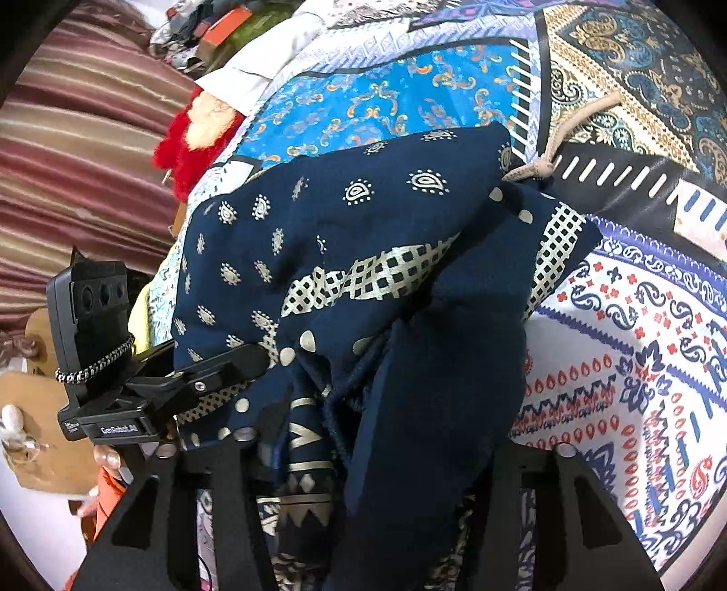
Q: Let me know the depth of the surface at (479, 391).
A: The depth is 8.4 centimeters.
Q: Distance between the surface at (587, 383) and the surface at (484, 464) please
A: ~5.7 centimeters
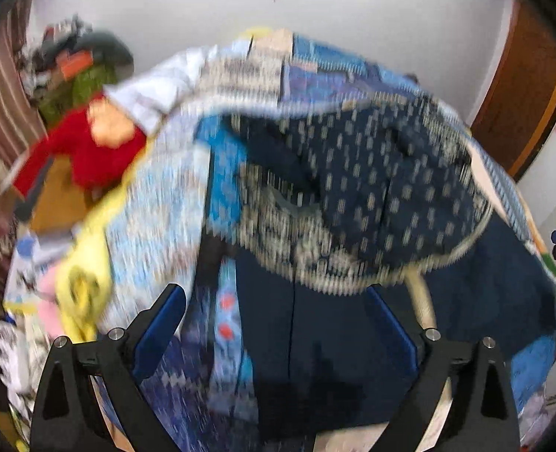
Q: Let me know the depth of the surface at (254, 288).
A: The depth is 24.4 centimeters.
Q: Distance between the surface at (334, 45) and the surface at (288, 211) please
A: ~149.2 centimeters
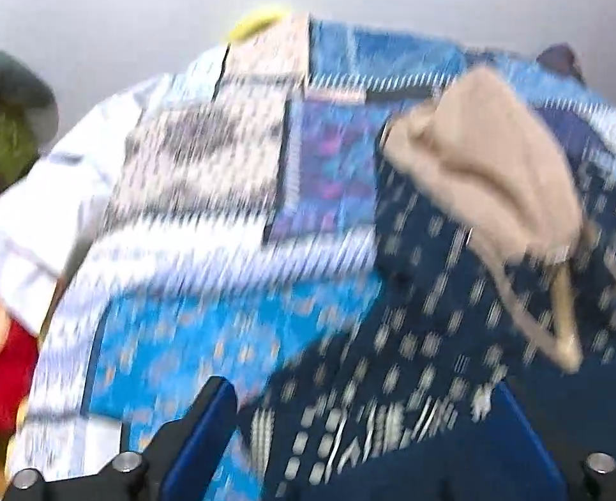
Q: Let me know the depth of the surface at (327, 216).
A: The depth is 36.0 centimeters.
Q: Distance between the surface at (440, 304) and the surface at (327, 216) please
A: ~14.0 centimeters
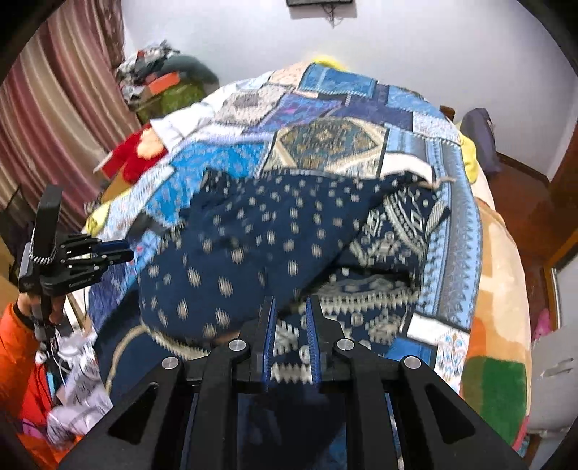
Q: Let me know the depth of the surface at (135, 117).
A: The depth is 128.0 centimeters.
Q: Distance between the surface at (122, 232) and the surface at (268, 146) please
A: ~38.6 centimeters
